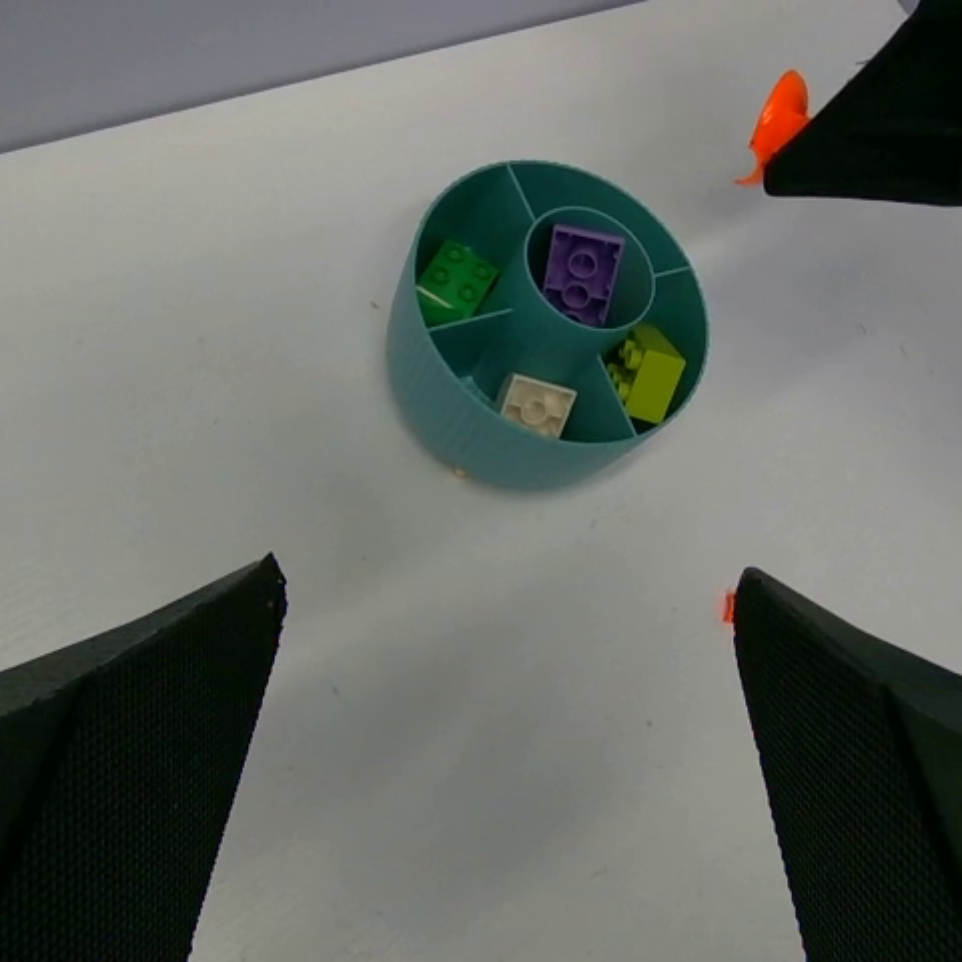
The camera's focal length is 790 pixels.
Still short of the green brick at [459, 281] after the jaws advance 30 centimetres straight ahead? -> No.
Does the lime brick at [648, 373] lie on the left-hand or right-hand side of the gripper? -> That's right.
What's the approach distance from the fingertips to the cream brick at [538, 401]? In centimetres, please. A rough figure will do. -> Looks like 18 centimetres.
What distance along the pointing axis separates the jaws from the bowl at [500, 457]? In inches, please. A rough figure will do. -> Looks like 6 inches.
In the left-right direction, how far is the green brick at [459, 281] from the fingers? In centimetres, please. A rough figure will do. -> Close to 3 centimetres left.
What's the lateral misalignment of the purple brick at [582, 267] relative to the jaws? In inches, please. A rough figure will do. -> My estimate is 1 inch right.
